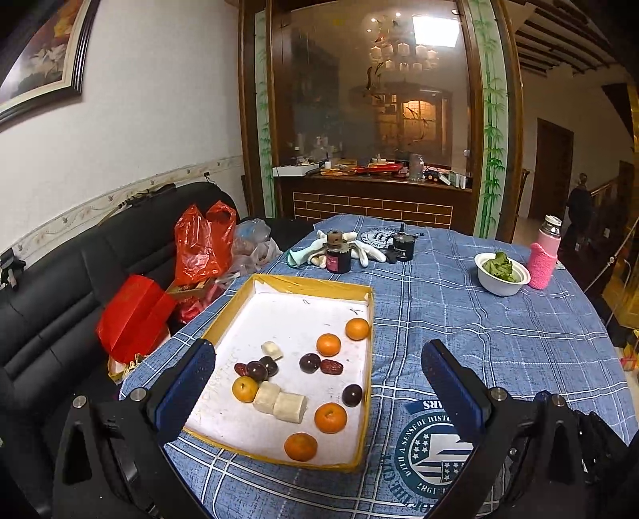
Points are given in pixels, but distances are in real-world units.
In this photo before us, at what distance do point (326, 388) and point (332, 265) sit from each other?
304mm

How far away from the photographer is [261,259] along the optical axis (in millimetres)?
1134

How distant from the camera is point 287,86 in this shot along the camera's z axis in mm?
1364

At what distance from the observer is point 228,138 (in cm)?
167.7

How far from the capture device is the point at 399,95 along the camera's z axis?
3.820 feet

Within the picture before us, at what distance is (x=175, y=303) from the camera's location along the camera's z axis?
0.788m

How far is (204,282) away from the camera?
87.5 cm

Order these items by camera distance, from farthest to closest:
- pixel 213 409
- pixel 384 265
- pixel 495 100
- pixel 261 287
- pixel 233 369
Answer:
pixel 495 100 > pixel 384 265 > pixel 261 287 > pixel 233 369 > pixel 213 409

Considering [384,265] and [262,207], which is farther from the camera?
[262,207]

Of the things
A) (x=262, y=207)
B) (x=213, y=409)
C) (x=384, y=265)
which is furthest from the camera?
(x=262, y=207)

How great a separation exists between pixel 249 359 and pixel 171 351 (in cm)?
13.1

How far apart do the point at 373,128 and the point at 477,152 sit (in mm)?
635

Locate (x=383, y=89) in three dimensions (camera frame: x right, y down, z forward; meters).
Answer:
(0.380, -1.021, 1.179)

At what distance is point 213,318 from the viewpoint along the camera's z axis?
0.399 m

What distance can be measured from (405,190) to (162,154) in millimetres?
1446

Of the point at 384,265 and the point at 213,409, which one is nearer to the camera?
the point at 213,409

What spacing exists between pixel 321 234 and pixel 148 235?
36.66 inches

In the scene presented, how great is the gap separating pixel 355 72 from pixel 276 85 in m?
0.506

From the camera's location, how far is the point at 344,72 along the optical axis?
1214mm

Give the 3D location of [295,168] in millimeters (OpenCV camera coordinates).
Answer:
(-143, -549, 1408)

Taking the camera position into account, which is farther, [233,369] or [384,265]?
[384,265]

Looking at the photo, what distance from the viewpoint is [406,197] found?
1260mm

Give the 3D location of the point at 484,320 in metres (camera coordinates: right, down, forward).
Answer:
(0.309, 0.111, 0.377)
